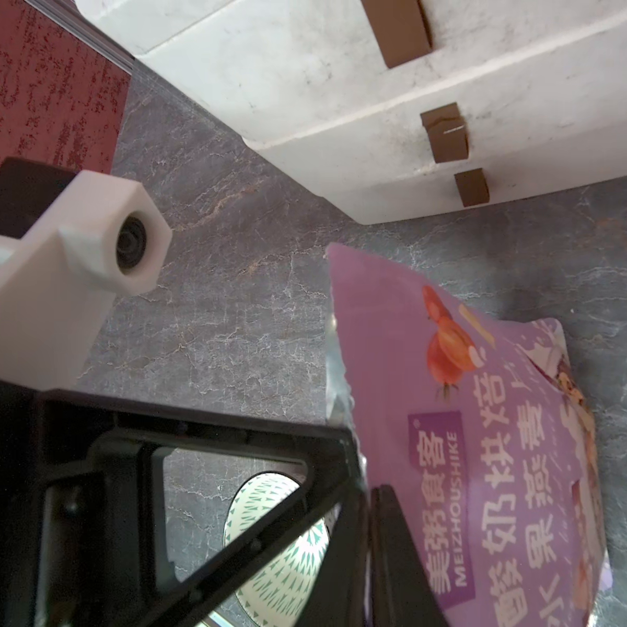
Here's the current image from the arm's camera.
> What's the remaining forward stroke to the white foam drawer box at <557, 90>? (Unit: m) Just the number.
0.147
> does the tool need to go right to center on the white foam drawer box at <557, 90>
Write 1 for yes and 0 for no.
1
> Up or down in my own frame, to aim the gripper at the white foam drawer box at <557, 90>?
up
